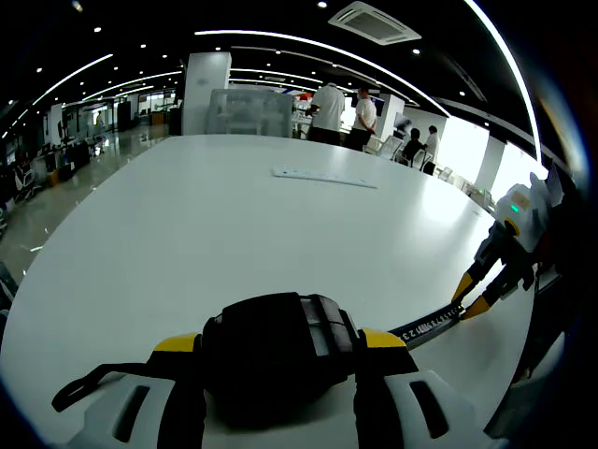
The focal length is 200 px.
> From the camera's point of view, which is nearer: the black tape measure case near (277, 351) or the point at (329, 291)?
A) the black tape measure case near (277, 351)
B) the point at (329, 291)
A) the black tape measure case near (277, 351)
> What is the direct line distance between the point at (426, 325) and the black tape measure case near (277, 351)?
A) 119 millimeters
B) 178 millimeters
B) 178 millimeters
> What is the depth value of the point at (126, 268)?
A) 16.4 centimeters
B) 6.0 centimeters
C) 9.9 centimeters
A) 16.4 centimeters
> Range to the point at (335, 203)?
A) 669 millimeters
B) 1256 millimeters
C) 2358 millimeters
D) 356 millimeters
D) 356 millimeters
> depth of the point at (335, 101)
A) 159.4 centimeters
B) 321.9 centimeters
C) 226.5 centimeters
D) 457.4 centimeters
C) 226.5 centimeters
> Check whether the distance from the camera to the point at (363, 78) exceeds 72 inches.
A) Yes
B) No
A) Yes
